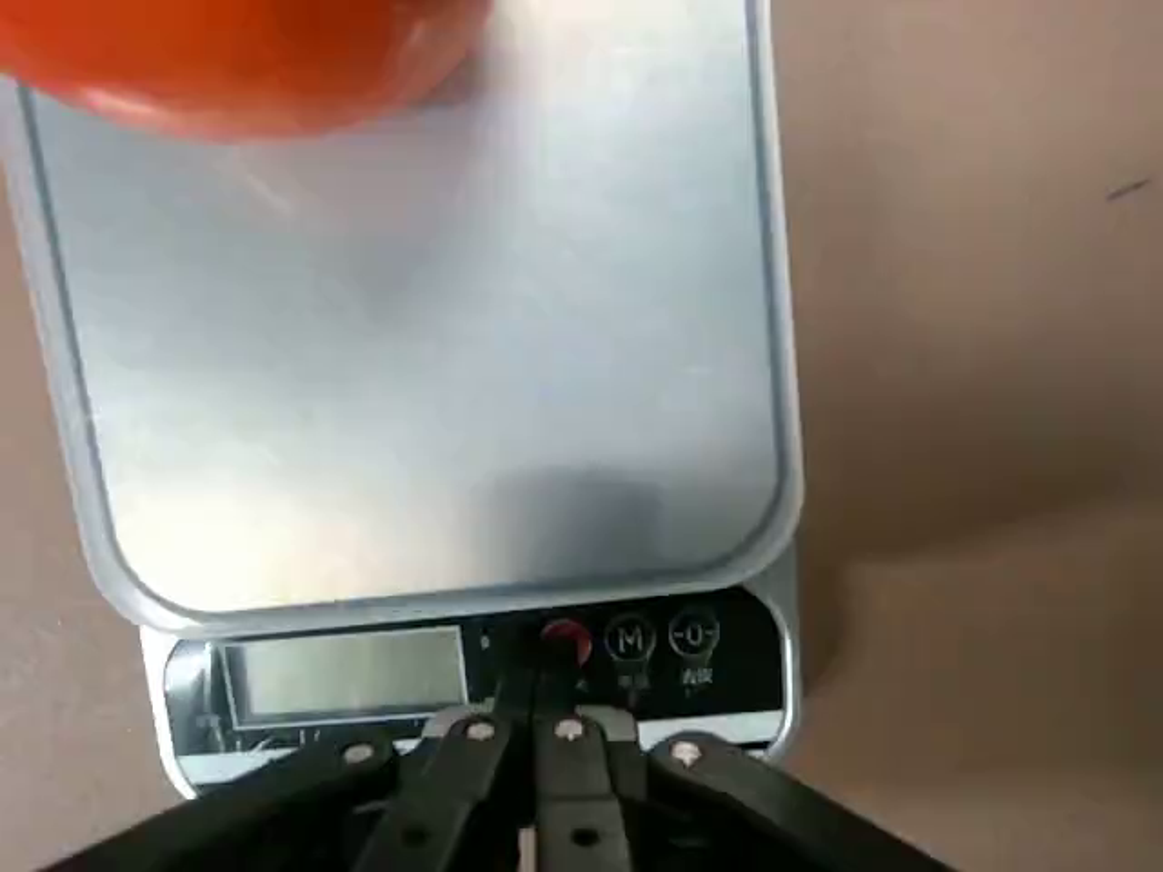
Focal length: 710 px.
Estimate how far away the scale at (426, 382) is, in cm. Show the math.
True size: about 14.3 cm
Edges: (58, 417), (792, 367)
Apparent size = sqrt((792 - 58)^2 + (417 - 367)^2) = 736 px
Distance = focal length * true size / apparent size = 710 * 14.3 / 736 = 13.8 cm
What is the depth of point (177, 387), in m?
0.136
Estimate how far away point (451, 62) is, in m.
0.105
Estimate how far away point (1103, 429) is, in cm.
17.5
